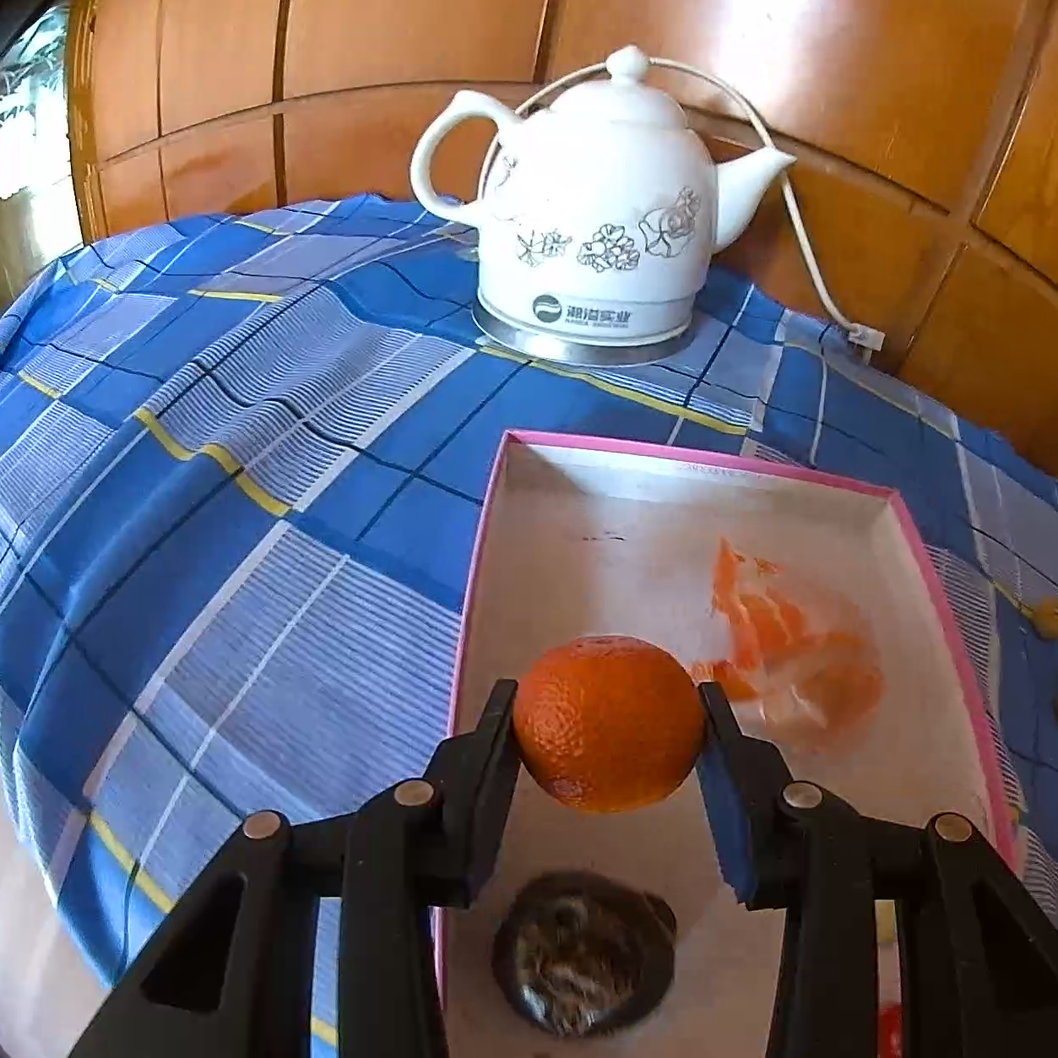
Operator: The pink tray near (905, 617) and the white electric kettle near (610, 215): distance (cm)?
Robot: I get 24 cm.
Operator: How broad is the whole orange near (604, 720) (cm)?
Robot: I'd estimate 4 cm.
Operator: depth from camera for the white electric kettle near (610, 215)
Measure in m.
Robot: Its depth is about 0.23 m.
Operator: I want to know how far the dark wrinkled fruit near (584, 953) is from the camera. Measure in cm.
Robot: Its depth is about 10 cm.
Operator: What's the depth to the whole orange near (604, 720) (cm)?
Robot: The whole orange near (604, 720) sits about 9 cm away.
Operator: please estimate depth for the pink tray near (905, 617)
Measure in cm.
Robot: Roughly 20 cm.
